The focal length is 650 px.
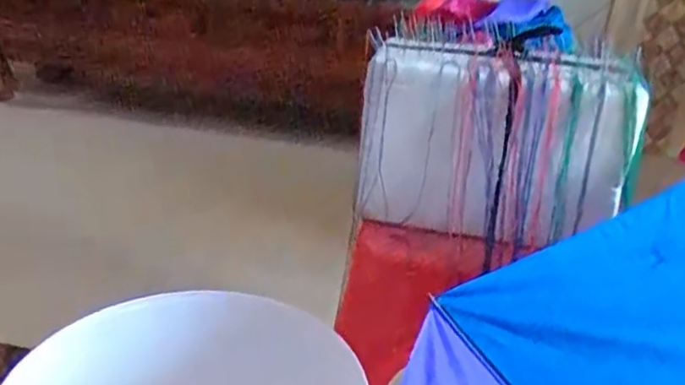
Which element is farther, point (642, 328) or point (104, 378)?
point (104, 378)

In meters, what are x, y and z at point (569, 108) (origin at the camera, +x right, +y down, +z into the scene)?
(0.212, -0.079, 0.603)

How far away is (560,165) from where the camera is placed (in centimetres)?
61.2

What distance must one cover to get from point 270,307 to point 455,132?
0.269 meters

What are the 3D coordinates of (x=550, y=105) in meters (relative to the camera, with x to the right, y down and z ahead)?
(0.194, -0.081, 0.603)

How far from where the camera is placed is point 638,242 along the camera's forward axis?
52.4 cm

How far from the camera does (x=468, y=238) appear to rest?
652 mm

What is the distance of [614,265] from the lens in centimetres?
51.1

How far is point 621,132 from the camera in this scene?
1.969 ft

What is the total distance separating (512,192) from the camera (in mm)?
626

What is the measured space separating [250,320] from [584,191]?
0.364 metres

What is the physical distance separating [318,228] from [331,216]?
0.073 metres

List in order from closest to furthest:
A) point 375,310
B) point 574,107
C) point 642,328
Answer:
1. point 642,328
2. point 574,107
3. point 375,310

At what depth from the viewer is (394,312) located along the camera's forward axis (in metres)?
0.667

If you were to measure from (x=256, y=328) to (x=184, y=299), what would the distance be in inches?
3.53

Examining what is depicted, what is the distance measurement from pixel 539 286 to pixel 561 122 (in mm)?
188

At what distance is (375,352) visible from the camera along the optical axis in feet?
2.244

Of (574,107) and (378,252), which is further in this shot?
(378,252)

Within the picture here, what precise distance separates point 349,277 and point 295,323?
0.272 feet

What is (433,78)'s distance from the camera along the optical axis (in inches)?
24.65

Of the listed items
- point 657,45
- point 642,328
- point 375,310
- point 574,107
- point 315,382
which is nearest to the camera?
point 642,328

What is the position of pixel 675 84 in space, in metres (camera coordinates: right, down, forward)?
(1.083, -0.354, 2.102)

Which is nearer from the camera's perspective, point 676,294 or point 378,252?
point 676,294
